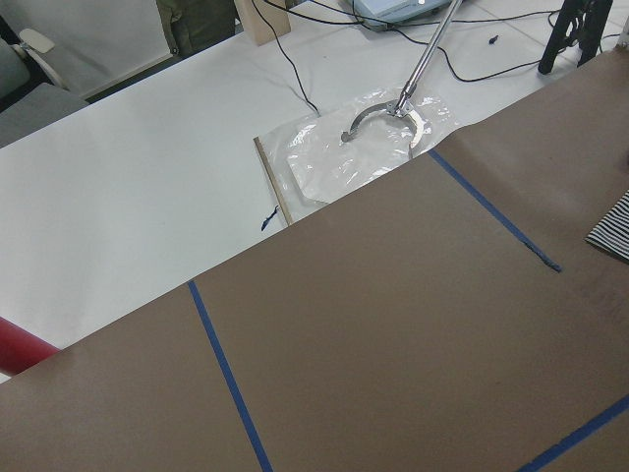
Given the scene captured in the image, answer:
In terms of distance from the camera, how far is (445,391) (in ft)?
1.638

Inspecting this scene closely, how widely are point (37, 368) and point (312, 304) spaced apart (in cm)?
37.9

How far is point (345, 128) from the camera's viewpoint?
2.903ft

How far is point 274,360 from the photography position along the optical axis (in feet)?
1.825

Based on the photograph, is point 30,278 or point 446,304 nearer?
point 446,304

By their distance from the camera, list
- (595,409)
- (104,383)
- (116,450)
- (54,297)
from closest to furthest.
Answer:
(595,409), (116,450), (104,383), (54,297)

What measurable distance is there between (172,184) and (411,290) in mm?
546

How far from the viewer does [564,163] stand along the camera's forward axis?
633 millimetres

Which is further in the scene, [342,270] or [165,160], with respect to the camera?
[165,160]

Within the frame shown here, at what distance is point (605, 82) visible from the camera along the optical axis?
0.700 meters

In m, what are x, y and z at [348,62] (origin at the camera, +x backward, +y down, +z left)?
(-1.011, -0.390, -0.074)

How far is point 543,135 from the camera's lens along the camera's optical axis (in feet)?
2.188

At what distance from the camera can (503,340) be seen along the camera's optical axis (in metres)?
0.517

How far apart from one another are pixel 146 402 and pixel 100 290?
30.4cm

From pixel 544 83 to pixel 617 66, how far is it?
0.164 metres

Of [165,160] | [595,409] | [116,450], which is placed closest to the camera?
[595,409]

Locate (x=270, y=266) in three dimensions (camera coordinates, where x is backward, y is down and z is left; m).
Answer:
(-0.631, 0.039, 0.061)

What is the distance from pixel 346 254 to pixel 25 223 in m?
0.691

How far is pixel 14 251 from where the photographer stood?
0.877m

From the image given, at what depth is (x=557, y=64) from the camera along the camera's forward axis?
0.889 metres

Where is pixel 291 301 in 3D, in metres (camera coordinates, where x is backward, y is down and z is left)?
(-0.596, 0.082, 0.031)

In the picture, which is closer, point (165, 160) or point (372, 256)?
point (372, 256)

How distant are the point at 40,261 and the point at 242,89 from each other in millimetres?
541
